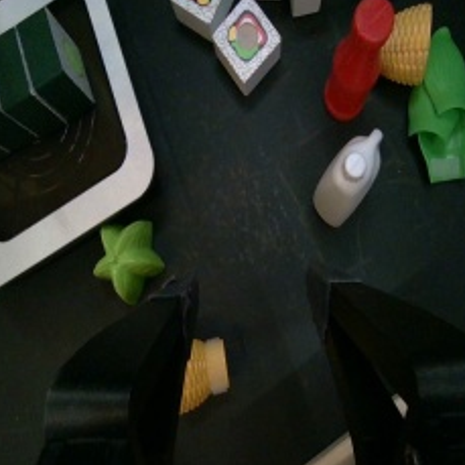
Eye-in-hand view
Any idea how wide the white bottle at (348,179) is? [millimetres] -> About 23 millimeters.
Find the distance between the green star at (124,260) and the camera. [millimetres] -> About 215 millimeters.
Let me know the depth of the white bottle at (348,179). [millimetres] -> About 175 millimeters.
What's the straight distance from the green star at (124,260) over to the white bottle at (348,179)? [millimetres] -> About 147 millimeters.
